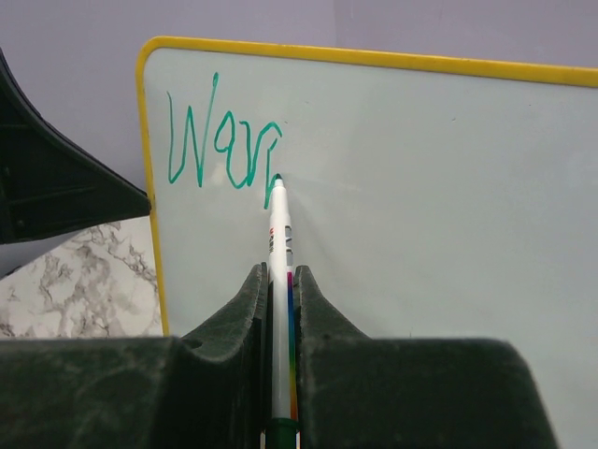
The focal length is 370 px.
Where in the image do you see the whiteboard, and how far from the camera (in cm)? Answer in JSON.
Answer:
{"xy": [439, 187], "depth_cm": 16.4}

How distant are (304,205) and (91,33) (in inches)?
16.78

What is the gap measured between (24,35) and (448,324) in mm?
517

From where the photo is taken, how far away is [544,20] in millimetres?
432

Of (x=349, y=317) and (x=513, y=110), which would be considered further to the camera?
(x=349, y=317)

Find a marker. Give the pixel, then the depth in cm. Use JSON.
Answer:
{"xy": [279, 224], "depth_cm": 16.4}

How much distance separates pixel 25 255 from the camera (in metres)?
0.515

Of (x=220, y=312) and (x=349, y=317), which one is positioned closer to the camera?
(x=220, y=312)

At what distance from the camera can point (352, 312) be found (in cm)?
20.4

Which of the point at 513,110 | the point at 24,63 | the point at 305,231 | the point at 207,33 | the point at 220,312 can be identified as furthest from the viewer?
the point at 207,33

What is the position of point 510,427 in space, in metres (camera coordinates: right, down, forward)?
(0.017, 0.017, 0.030)

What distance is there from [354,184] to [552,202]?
0.084 metres

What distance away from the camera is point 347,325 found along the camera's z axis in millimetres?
89

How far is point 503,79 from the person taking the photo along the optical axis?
14.0cm

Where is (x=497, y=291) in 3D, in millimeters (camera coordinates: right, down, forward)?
(91, 30, 169)

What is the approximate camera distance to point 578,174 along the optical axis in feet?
0.467

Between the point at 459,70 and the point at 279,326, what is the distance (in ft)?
0.389

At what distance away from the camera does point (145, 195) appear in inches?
9.74

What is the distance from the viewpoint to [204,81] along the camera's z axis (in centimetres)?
19.8
